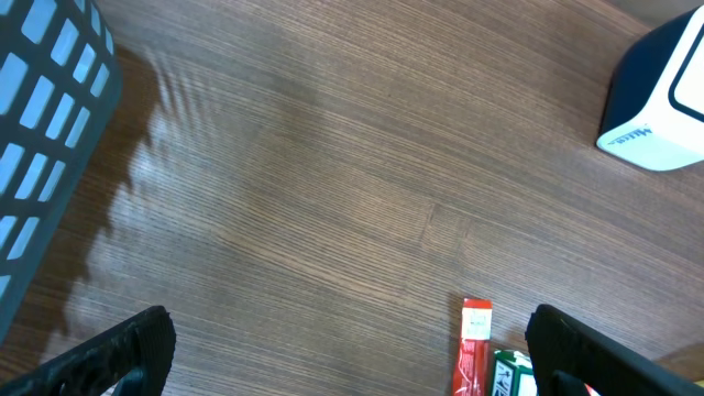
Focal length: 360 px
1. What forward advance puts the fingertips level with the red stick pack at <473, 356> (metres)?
0.140 metres along the approach axis.
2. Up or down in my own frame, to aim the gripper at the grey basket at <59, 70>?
In the gripper frame, pointing straight at the grey basket at <59, 70> requires the gripper to move up.
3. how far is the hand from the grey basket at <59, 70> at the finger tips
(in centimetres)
20.9 centimetres, roughly.
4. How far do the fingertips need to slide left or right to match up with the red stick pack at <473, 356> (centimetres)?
For the red stick pack at <473, 356>: 10.2 centimetres to the right.
